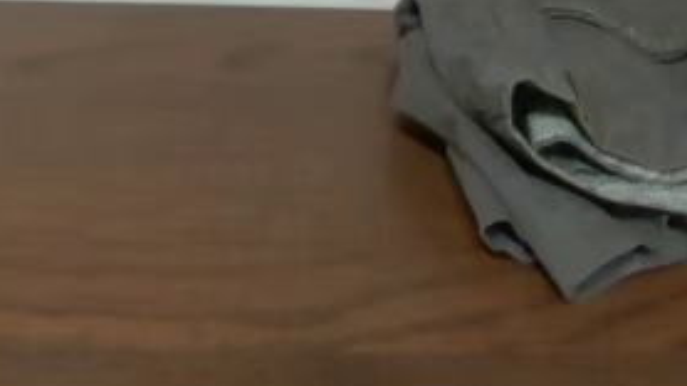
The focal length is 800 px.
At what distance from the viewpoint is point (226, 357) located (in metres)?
0.325

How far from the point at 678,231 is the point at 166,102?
29.1 centimetres

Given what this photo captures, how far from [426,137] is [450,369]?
172 mm

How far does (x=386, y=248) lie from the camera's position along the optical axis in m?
0.385

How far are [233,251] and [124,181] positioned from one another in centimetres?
8.0

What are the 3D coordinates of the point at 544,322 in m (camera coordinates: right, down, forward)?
(0.086, 0.055, 0.353)

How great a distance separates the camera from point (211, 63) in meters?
0.526

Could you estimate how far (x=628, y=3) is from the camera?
0.500 meters

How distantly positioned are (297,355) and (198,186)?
12.3cm

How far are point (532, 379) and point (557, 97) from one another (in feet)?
0.428

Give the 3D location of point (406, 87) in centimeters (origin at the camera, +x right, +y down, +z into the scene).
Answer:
(3.5, -5.9, 44.2)

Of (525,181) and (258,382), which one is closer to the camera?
(258,382)

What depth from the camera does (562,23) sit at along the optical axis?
0.458m

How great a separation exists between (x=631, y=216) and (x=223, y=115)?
0.233m

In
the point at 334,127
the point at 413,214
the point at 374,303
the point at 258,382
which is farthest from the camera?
the point at 334,127

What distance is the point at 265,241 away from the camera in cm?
38.4

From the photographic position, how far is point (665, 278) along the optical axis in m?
0.382

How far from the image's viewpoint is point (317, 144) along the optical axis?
1.485ft

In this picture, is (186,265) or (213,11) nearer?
(186,265)

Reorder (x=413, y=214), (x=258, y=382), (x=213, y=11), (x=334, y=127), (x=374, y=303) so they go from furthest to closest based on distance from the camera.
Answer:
(x=213, y=11) → (x=334, y=127) → (x=413, y=214) → (x=374, y=303) → (x=258, y=382)

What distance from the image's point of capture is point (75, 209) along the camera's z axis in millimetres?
393

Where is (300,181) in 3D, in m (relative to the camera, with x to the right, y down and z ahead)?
(-0.023, -0.006, 0.425)

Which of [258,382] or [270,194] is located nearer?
[258,382]
